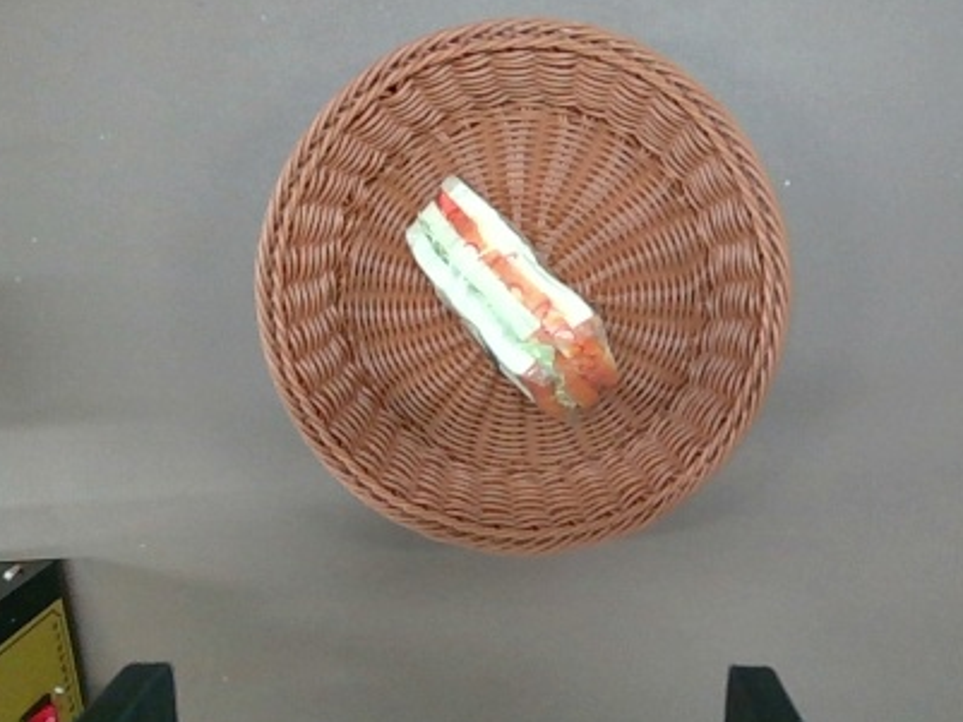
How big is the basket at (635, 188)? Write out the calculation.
True span ≈ 29.0 cm
Edge pixels: (523, 20), (523, 552)
Span in the image = 552 - 20 = 532 px
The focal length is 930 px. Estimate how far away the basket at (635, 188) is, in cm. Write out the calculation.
Distance from the camera = focal length × true span / span in the image = 930 × 29.0 / 532 = 50.7 cm
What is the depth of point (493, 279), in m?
0.471
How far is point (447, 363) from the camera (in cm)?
56.1
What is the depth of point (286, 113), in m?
0.548
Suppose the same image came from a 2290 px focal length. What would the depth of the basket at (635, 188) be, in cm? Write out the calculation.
Distance from the camera = focal length × true span / span in the image = 2290 × 29.0 / 532 = 124.8 cm
